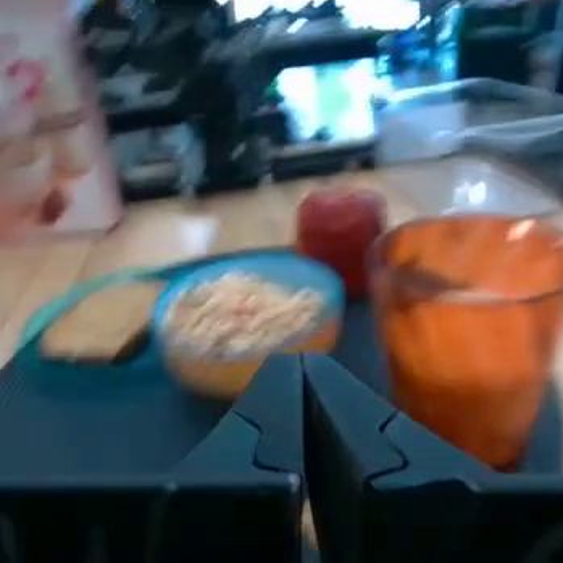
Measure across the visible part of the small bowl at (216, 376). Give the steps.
Physical size ≈ 12.5 cm
Edge pixels: (163, 359), (335, 274)
Size in pixels = √((335 − 163)² + (359 − 274)²) = 192 px
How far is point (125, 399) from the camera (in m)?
0.35
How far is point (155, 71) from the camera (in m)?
0.52
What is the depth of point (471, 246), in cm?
26.2
